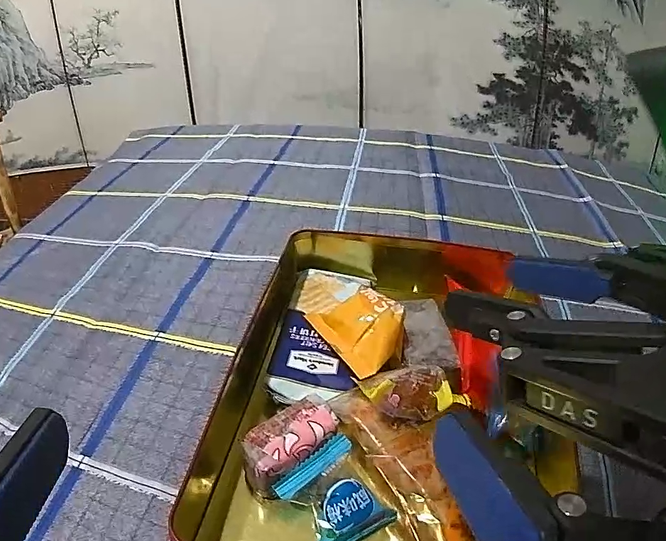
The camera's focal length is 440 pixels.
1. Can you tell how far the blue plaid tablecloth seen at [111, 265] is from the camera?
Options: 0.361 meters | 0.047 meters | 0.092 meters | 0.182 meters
0.361 meters
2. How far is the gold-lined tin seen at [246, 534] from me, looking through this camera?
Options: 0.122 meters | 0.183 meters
0.183 meters
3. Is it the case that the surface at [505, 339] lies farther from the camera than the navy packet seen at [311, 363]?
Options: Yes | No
No
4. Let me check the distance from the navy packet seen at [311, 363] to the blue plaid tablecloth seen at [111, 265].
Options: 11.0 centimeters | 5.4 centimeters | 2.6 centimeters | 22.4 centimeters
22.4 centimeters
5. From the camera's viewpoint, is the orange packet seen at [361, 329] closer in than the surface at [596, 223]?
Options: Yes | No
Yes
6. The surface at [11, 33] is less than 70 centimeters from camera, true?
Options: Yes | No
No
